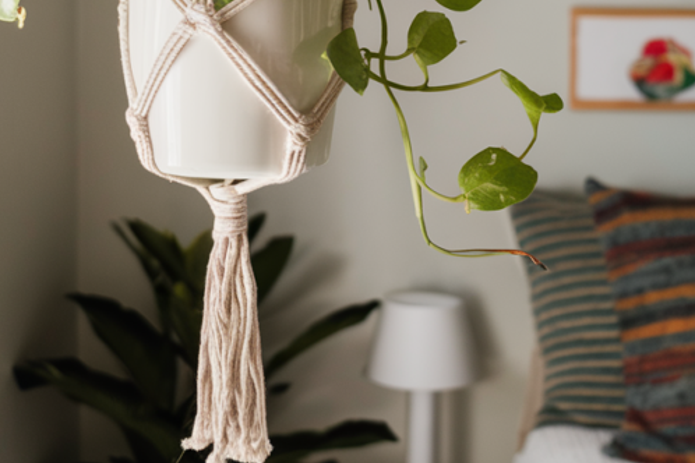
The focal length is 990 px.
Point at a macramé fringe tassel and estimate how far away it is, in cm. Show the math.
Position in the image: (229, 349)
Endpoints: (229, 191), (229, 460)
Size in pixels = 460 − 191 = 269 px
Real size ≈ 19.5 cm
Depth = focal length × real size ÷ size in pixels = 990 × 19.5 ÷ 269 = 71.8 cm
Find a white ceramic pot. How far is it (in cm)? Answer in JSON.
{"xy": [218, 92], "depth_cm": 66.2}
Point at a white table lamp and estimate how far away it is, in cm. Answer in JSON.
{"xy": [423, 366], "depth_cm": 173.2}
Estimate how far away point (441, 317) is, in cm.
174.7
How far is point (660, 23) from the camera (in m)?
1.93
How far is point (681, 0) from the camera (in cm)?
194.2
